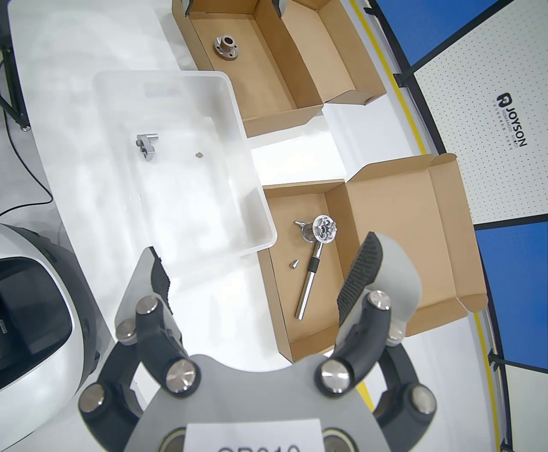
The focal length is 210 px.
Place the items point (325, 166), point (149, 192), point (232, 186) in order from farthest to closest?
point (325, 166)
point (232, 186)
point (149, 192)

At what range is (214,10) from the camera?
437 millimetres

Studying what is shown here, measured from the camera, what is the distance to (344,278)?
47.9 centimetres

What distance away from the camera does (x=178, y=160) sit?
0.381 metres

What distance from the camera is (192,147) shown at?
1.291 ft

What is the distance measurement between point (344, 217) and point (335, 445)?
44.5 cm

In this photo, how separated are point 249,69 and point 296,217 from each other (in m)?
0.369

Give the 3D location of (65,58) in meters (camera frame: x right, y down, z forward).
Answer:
(-0.365, -0.298, 0.326)

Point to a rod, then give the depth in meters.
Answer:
(306, 290), 0.428 meters

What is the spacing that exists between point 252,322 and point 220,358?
0.081 m

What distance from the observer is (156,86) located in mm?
308

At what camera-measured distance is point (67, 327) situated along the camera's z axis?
49.9cm

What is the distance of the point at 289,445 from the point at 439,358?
1853mm

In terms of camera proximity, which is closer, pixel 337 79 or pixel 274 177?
pixel 274 177

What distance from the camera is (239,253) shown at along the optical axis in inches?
12.06

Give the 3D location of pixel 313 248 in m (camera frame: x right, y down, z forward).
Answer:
(0.102, 0.061, 0.461)

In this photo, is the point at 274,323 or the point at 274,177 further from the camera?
the point at 274,177

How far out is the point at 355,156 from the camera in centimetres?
124.0
